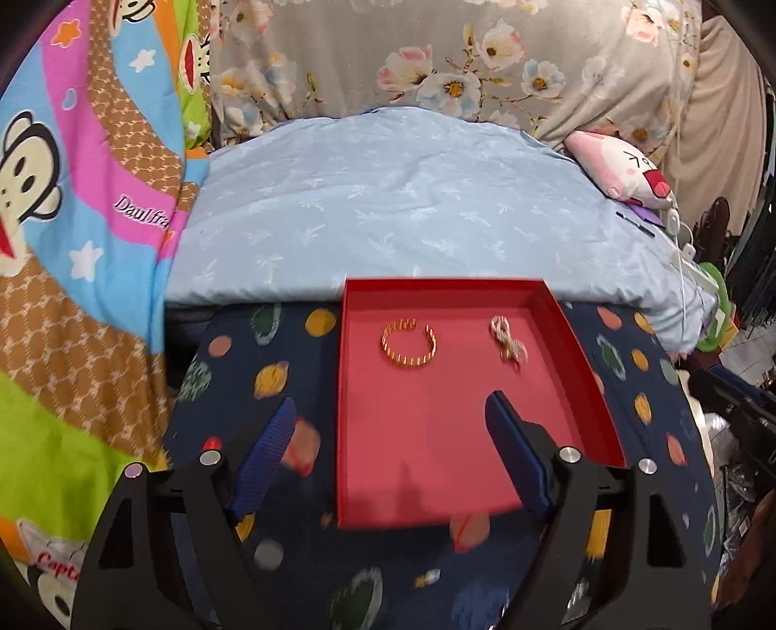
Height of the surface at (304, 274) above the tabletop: 3.8 cm
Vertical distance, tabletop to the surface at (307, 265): 4.0 cm
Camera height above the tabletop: 25.5 cm
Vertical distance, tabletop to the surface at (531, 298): 2.3 cm
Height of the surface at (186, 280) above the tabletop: 4.3 cm
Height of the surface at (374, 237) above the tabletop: 3.9 cm
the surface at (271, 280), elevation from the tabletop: 3.9 cm
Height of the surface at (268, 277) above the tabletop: 4.1 cm
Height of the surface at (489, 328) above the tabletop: 0.0 cm
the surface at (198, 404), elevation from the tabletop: 0.0 cm
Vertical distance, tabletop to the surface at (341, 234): 4.1 cm
